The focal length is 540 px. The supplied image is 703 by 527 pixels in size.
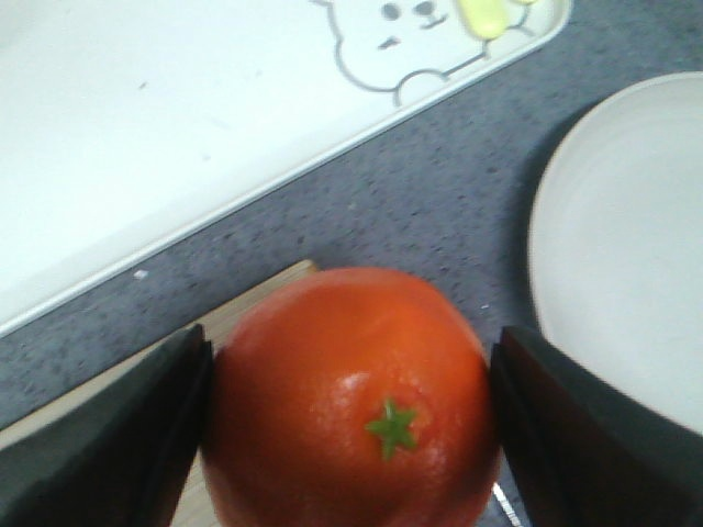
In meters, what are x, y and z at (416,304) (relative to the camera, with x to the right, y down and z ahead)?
(0.013, 0.013, 0.110)

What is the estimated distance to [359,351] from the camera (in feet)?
0.32

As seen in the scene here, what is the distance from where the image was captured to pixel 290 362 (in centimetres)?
9.8

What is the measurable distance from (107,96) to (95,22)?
0.04 meters

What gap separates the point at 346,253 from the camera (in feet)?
0.81

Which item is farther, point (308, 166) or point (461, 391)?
point (308, 166)

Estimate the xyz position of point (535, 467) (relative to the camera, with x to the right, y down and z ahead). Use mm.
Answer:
(32, 39, 93)

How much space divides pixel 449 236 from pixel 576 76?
0.393 ft

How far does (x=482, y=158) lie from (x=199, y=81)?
0.476 feet

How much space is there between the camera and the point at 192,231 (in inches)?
9.24

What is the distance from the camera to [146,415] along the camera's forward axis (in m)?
0.09

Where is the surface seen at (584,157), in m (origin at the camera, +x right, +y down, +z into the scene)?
(0.112, -0.039, 0.260)

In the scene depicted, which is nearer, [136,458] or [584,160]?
[136,458]

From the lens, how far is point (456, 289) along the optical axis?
248mm

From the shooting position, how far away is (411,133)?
0.890 ft

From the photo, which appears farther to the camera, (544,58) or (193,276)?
(544,58)

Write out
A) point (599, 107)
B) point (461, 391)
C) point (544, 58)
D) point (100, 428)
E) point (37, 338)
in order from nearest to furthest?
point (100, 428) < point (461, 391) < point (37, 338) < point (599, 107) < point (544, 58)

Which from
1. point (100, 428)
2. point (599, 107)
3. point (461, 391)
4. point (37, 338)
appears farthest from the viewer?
point (599, 107)

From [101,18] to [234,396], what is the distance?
9.51 inches

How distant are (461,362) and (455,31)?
23.0 centimetres

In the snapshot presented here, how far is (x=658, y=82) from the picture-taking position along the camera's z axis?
0.856 feet

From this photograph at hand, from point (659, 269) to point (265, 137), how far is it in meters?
0.20

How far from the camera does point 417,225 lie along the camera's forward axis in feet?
0.84
